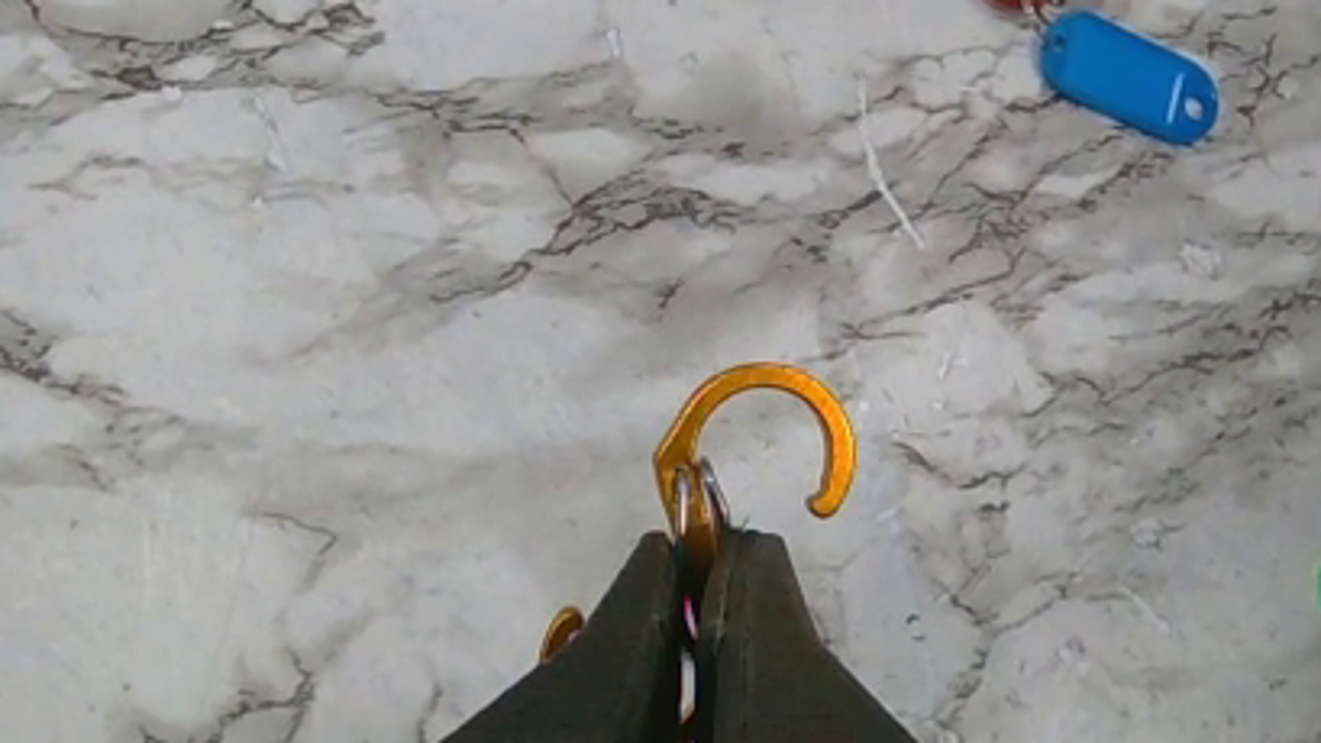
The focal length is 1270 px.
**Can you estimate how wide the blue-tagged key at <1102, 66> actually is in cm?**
It measures about 2.2 cm.

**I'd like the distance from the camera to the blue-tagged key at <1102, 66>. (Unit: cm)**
Close to 30.2 cm.

